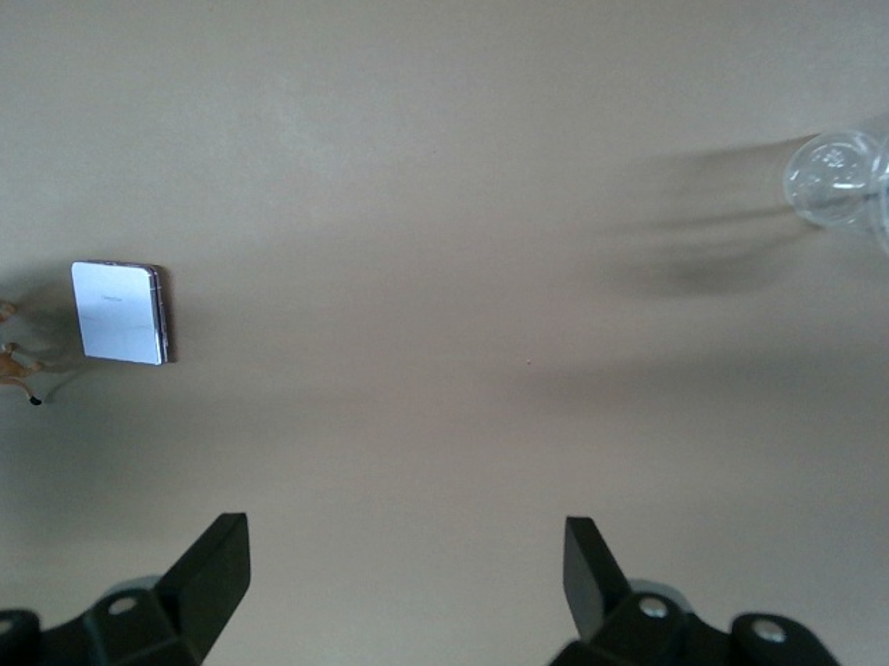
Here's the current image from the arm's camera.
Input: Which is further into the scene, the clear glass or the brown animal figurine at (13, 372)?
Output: The brown animal figurine
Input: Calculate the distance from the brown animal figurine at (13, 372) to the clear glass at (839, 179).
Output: 702 millimeters
